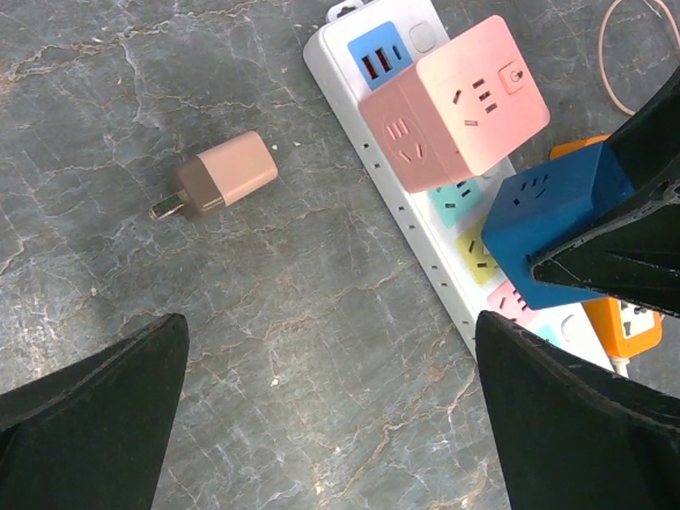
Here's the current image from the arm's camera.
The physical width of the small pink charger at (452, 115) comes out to 8.0 cm.
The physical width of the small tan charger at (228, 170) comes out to 2.6 cm.
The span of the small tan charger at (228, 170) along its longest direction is 6.8 cm.
